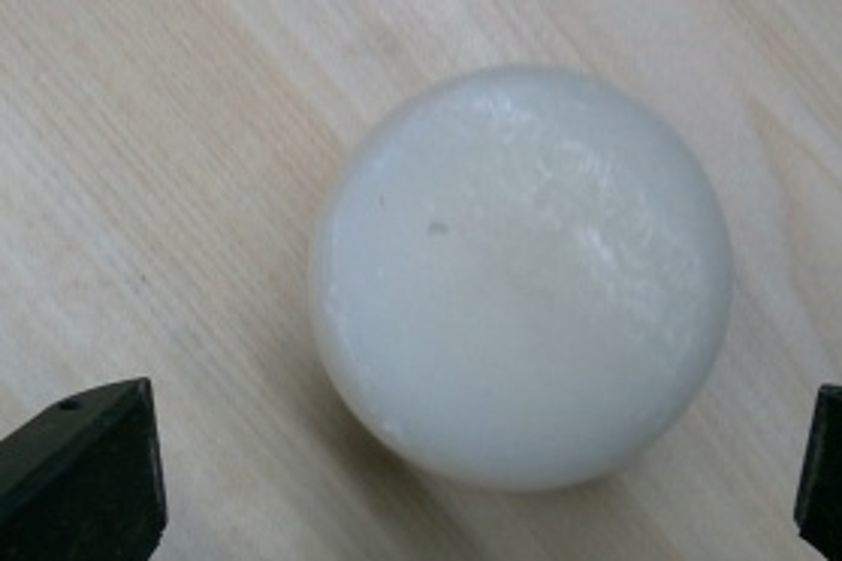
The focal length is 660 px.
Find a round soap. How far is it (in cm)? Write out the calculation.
Pixel: (523, 263)
Edges: (382, 436), (662, 121)
Size in the image = √((662 - 382)² + (436 - 121)²) = 421 px
Physical size ≈ 6.3 cm
Distance from the camera = focal length · physical size / size in the image = 660 · 6.3 / 421 = 9.9 cm
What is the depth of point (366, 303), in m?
0.094
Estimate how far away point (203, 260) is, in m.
0.130
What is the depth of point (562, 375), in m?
0.095
